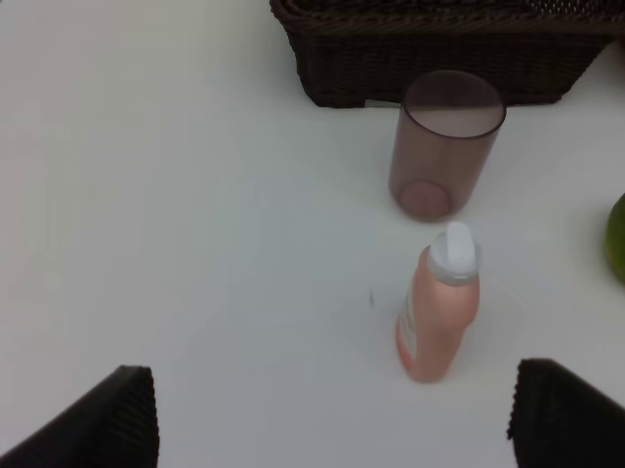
nearest pick (the surface at column 490, row 449, the surface at column 187, row 80) - the surface at column 490, row 449
the surface at column 52, row 291 range from camera - 42.0 centimetres
the surface at column 290, row 159 depth estimate - 49.8 centimetres
distance from the surface at column 290, row 159 to the surface at column 52, row 291 - 20.9 centimetres
true distance the surface at column 490, row 449 to the surface at column 187, row 80 - 39.9 centimetres
distance the surface at column 586, row 180 to the surface at column 580, row 90 - 11.3 centimetres
